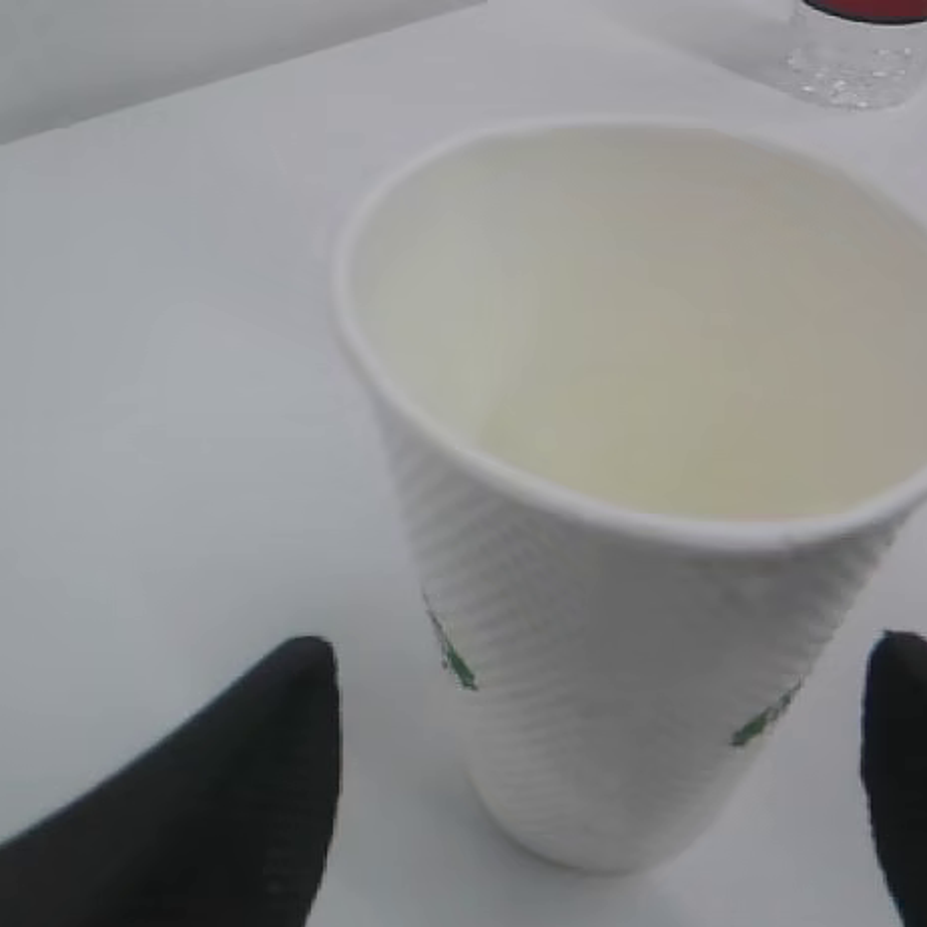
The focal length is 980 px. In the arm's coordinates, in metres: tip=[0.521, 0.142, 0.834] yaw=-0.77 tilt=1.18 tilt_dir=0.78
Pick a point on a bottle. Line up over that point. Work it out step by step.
Bottle: pixel (861, 55)
Spot straight below the gripper: (602, 709)
Error right in the picture ≈ 0.113 m
Error up in the picture ≈ 0.345 m
Picture right, in the arm's axes = (cos(yaw), sin(yaw)) = (cos(-0.77), sin(-0.77)) = (0.718, -0.696)
Picture up, in the arm's axes = (-sin(yaw), cos(yaw)) = (0.696, 0.718)
Move = error right × picture right + error up × picture up = 0.113 × (0.718, -0.696) + 0.345 × (0.696, 0.718) = (0.321, 0.169) m
Goal = tip + move = (0.521, 0.142) + (0.321, 0.169) = (0.842, 0.311) m
Length of the move = √(0.321² + 0.169²) = 0.363 m
Lined up to begin with (within 0.02 m)? 0.363 ≥ 0.02, so no
